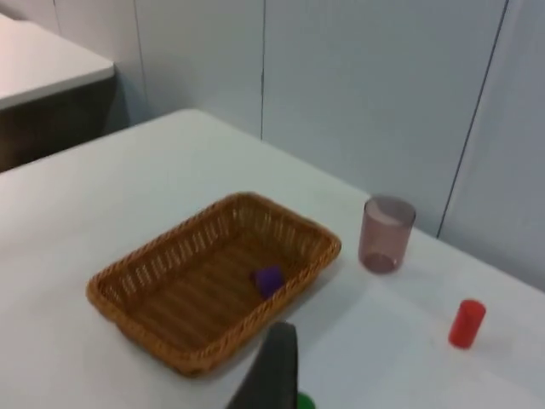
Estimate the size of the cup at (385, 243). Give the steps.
True size ≈ 10.8 cm
Endpoints: (382, 272), (391, 197)
Size in the image = √((391 − 382)² + (272 − 197)²) = 76 px
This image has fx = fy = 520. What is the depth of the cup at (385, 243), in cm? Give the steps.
Depth = focal length × true size ÷ size in the image = 520 × 10.8 ÷ 76 = 73.9 cm
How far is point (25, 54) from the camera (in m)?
1.350
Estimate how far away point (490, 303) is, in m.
0.706
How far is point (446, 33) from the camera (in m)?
0.699
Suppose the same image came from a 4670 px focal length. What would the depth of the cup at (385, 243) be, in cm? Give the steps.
Depth = focal length × true size ÷ size in the image = 4670 × 10.8 ÷ 76 = 663.6 cm
